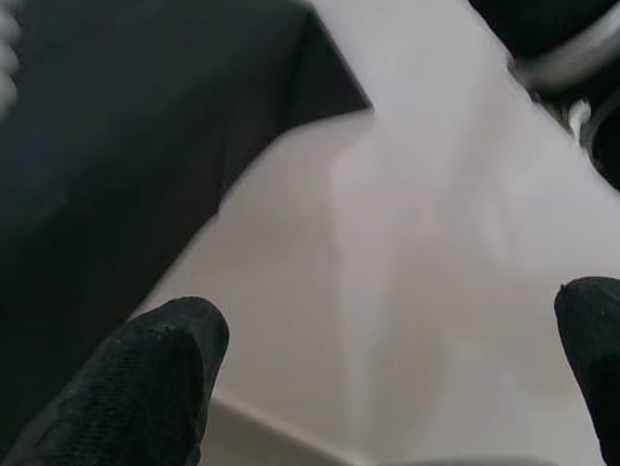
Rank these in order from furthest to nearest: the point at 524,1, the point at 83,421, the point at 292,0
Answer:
the point at 292,0, the point at 524,1, the point at 83,421

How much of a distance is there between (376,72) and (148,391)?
0.467 meters

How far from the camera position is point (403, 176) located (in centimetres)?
56.1

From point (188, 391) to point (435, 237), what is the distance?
0.539 meters

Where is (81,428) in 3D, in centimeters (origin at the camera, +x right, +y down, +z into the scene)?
(-2.7, 2.3, 6.5)

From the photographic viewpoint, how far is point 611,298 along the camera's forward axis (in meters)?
0.083

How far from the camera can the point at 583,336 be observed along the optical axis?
87 mm

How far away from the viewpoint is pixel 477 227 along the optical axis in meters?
0.570

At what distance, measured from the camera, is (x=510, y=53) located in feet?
0.719

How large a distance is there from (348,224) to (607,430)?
0.548 metres

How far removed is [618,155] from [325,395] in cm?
69.8

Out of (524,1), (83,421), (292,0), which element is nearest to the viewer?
(83,421)

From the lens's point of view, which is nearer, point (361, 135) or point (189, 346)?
point (189, 346)

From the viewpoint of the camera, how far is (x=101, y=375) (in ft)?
0.241

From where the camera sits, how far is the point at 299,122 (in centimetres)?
55.3

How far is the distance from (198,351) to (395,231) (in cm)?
53.4

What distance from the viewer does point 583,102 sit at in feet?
0.699

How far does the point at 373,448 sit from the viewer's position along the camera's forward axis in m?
0.884

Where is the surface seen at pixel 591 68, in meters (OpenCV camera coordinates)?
(0.110, -0.064, 0.201)

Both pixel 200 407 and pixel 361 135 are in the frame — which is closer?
pixel 200 407

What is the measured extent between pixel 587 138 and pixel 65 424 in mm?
222

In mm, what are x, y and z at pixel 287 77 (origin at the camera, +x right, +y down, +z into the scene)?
(-19, -138, 486)

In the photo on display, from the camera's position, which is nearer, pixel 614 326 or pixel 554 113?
pixel 614 326
